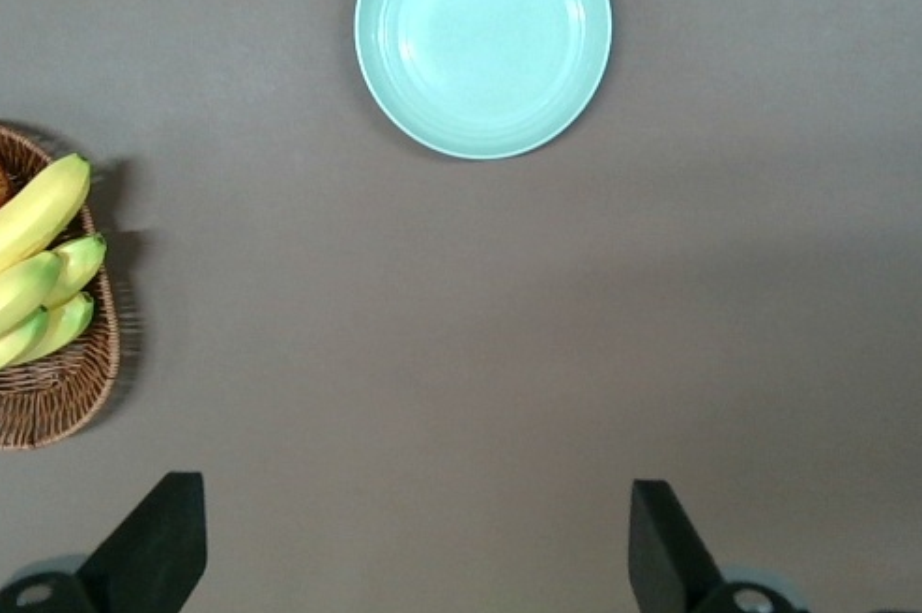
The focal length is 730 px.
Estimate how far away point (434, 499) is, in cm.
65.8
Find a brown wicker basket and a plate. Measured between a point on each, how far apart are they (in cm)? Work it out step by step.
Brown wicker basket: at (32, 406), depth ≈ 62.7 cm
Plate: at (485, 10), depth ≈ 57.5 cm
Offset across the image ≈ 51.1 cm
Depth offset = 62.7 - 57.5 = 5.2 cm
Straight-line distance = √(offset across the image² + depth offset²) = √(51.1² + 5.2²) = 51.4 cm
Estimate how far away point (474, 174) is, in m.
0.60
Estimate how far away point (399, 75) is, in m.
0.58
